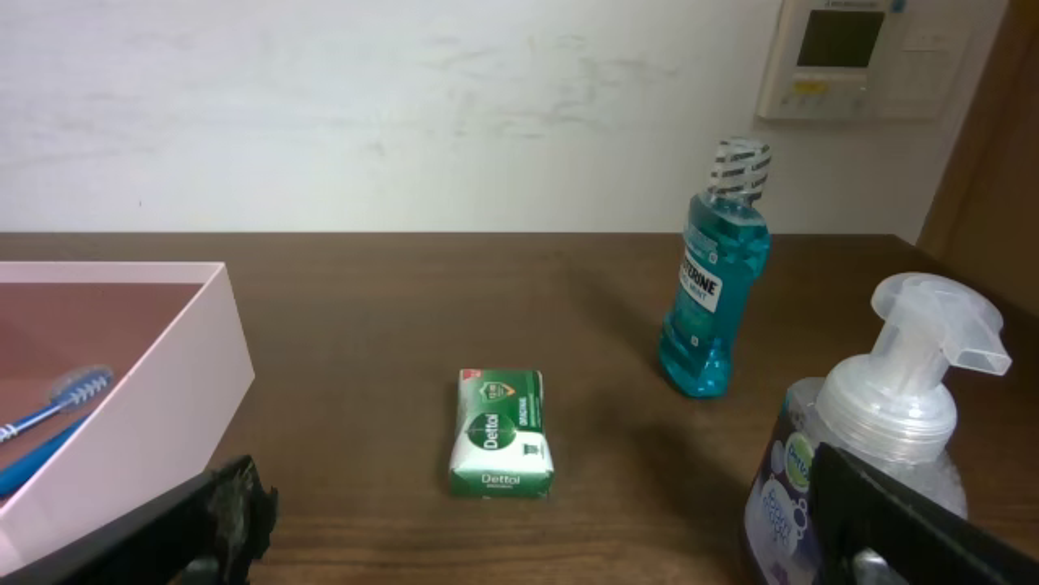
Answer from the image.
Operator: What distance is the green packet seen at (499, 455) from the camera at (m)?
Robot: 0.287
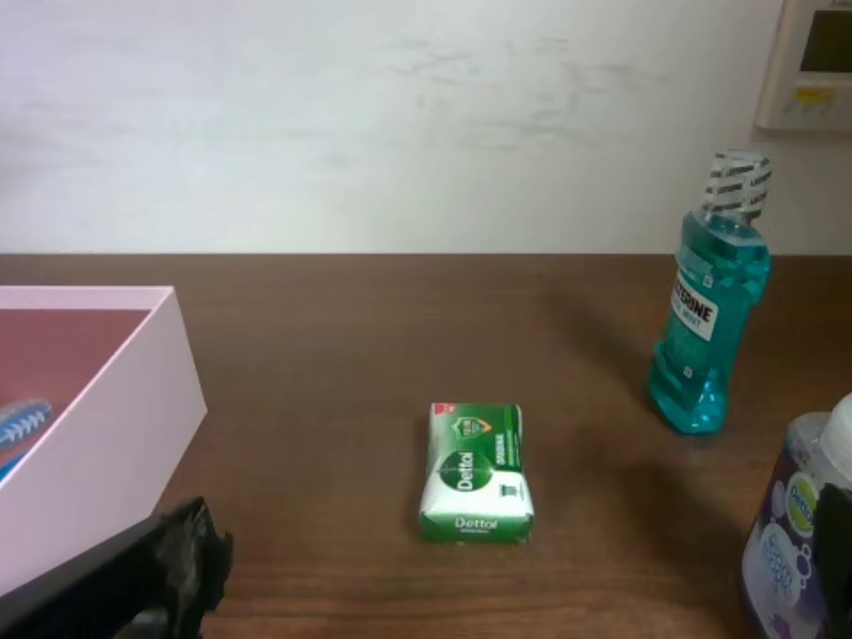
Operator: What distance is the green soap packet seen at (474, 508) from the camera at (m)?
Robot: 0.285
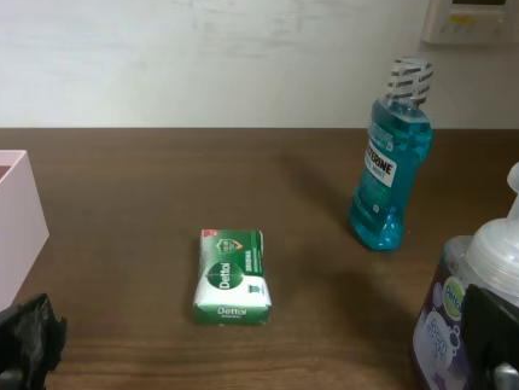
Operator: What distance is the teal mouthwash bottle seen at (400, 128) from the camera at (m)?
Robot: 0.328
